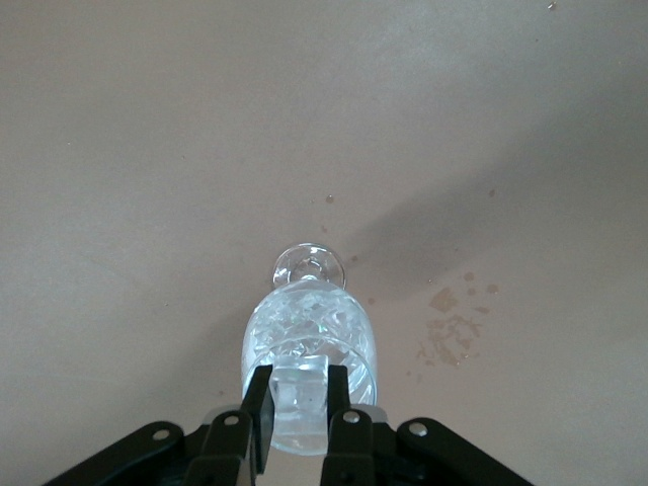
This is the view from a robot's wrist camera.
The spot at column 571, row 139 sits 0.359 m from the camera.
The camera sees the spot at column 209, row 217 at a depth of 0.362 m.
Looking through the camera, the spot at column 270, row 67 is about 0.337 m away.
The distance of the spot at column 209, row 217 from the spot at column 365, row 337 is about 0.223 m.
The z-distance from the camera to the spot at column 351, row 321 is 0.191 m.
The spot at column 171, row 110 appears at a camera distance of 0.342 m.
